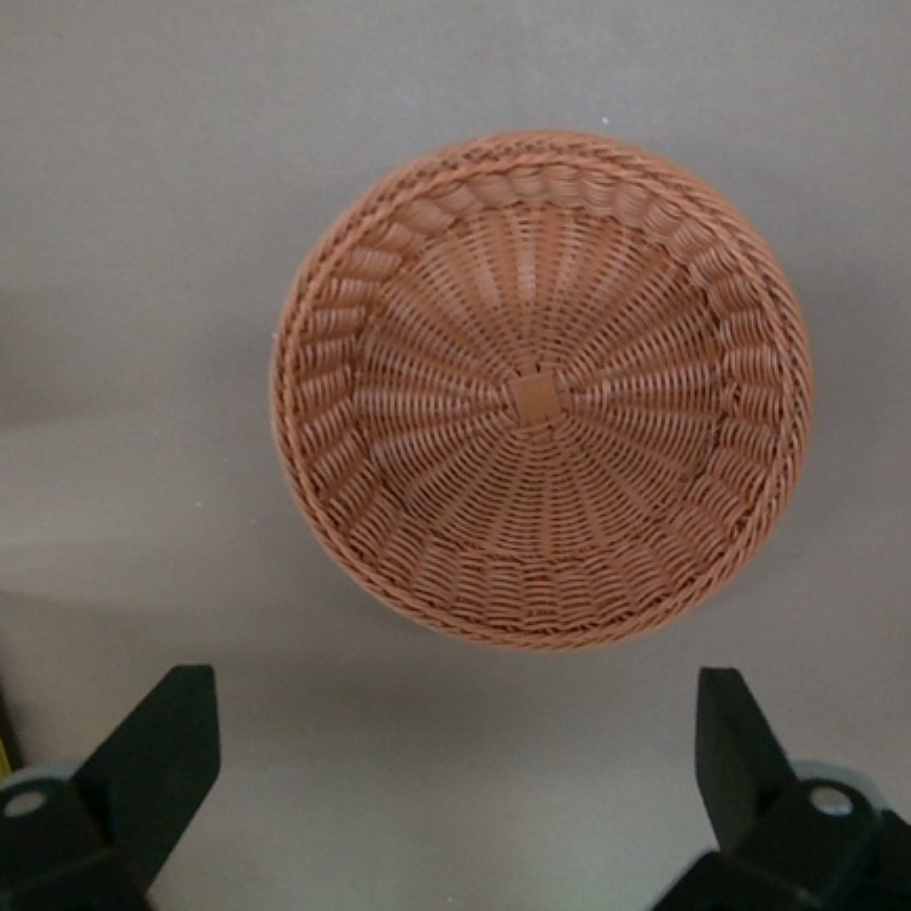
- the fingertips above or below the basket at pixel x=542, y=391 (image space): below
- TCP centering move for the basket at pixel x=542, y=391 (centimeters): right by 2.5, up by 1.5
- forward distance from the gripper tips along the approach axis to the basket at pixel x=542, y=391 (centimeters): 32.4
